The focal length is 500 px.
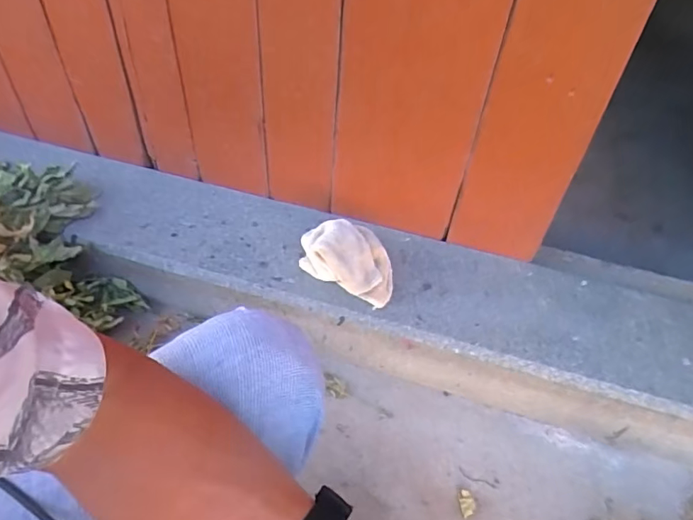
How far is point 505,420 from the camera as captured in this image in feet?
2.533

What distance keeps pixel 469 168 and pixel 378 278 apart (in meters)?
0.213

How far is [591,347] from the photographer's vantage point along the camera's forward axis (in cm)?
72.7

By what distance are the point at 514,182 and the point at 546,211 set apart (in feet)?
0.255

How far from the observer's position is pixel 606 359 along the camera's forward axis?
71.7 centimetres

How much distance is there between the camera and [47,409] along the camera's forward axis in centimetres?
23.4

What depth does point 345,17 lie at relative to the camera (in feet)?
1.843

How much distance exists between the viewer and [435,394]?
790 mm

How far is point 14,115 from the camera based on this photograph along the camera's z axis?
1.073m

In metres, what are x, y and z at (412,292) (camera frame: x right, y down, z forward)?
(0.103, 0.051, 0.779)

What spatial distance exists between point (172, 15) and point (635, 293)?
2.830 ft

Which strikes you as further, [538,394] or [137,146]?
[137,146]

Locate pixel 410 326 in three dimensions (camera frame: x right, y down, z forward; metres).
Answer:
(0.095, 0.099, 0.733)

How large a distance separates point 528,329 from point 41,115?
1047 millimetres

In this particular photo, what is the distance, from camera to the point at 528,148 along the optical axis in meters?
0.688

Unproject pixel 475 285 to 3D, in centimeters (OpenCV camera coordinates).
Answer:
(20.7, 4.2, 79.8)

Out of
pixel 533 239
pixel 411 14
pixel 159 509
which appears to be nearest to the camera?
pixel 159 509

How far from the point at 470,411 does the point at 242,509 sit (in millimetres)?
600

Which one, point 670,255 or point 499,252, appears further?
point 670,255

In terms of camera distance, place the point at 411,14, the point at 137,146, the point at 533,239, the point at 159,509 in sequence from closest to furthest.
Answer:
the point at 159,509 < the point at 411,14 < the point at 533,239 < the point at 137,146

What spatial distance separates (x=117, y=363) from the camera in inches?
10.42

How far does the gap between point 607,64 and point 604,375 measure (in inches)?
16.31

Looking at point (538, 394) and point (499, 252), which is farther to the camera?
point (499, 252)
